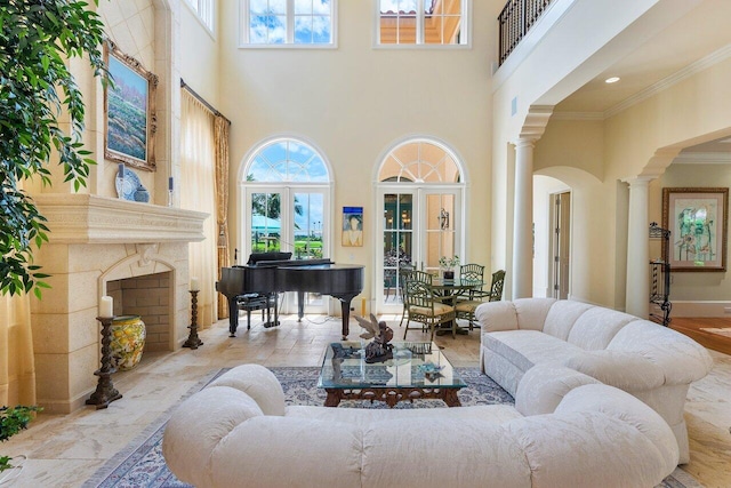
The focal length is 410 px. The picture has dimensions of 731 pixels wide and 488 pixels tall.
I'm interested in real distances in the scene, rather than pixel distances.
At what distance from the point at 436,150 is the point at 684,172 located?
4.35 metres

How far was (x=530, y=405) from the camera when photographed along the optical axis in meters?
2.03

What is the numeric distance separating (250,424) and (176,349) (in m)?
4.18

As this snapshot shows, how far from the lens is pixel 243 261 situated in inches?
291

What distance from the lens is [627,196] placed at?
21.4ft

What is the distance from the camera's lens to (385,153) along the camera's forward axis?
23.9 ft

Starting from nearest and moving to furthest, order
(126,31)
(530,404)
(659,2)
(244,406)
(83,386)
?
(244,406) < (530,404) < (659,2) < (83,386) < (126,31)

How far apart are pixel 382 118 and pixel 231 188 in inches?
117

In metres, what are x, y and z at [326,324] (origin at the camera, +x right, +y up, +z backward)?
(-0.64, -1.30, -6.62)

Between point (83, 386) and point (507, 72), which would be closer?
point (83, 386)

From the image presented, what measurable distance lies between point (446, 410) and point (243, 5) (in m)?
7.64

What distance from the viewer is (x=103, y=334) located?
11.3ft

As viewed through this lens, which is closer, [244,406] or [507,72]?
[244,406]

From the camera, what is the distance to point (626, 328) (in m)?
3.17

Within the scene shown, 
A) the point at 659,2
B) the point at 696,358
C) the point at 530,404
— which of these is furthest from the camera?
the point at 659,2

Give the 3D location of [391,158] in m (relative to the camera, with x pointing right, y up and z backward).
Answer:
(0.47, 1.56, -7.40)

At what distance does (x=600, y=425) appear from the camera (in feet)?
4.28

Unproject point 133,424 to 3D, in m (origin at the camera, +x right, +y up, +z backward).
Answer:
(-1.75, -1.36, -3.06)

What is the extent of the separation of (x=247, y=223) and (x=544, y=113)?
5.13m

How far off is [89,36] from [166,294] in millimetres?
3988

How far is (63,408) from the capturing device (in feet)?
10.6

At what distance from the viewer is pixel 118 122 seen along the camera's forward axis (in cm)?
414

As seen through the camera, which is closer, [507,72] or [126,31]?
[126,31]
